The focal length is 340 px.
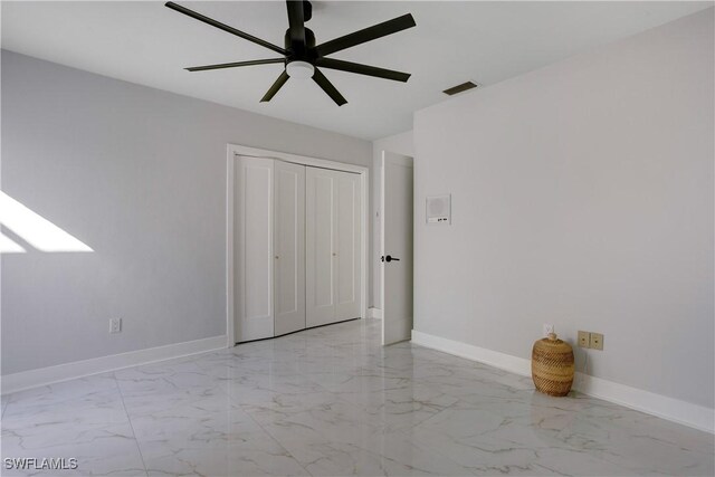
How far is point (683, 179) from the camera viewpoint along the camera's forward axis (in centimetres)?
211

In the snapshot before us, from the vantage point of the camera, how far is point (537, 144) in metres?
2.76

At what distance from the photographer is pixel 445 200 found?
11.2 feet

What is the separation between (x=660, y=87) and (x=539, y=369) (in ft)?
6.67

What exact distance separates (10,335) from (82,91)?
76.7 inches

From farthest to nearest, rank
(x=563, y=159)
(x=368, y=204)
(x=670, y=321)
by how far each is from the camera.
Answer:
(x=368, y=204), (x=563, y=159), (x=670, y=321)

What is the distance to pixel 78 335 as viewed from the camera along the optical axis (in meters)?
2.75

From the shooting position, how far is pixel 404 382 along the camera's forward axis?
105 inches

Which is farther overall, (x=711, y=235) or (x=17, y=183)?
(x=17, y=183)

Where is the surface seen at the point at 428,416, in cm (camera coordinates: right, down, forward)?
(45, 113, 217)

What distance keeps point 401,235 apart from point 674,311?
89.2 inches

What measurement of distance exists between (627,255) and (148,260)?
3.80 metres

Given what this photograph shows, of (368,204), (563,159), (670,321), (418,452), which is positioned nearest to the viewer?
(418,452)

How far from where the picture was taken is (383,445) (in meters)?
1.87

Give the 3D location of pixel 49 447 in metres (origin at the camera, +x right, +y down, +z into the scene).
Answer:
(-1.65, 1.12, 1.83)

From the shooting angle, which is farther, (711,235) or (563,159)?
(563,159)

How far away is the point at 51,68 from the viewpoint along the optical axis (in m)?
2.65

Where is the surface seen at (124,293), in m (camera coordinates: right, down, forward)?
(-2.02, 0.47, 2.96)

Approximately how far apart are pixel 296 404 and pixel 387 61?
2.59 meters

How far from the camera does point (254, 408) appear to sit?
7.42 ft

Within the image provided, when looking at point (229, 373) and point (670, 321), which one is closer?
point (670, 321)

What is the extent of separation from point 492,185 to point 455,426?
6.52ft

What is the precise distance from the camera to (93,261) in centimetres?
282
